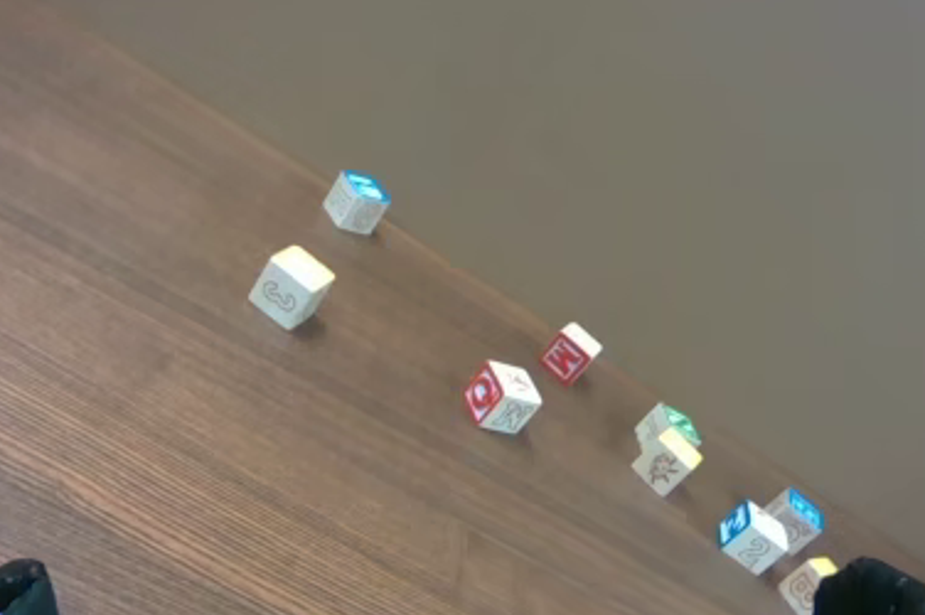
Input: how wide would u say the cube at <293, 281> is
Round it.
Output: Around 3 cm.
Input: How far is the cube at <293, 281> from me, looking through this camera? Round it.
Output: Around 42 cm.
